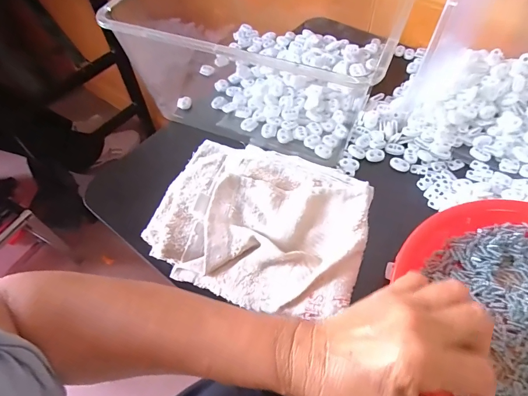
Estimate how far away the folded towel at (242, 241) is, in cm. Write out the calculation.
Edges: (162, 198), (361, 261)
True size ≈ 21.8 cm
Apparent size = √((361 − 162)² + (261 − 198)²) = 209 px
Focal length ≈ 340 px
Depth = focal length × true size ÷ apparent size = 340 × 21.8 ÷ 209 = 35.5 cm
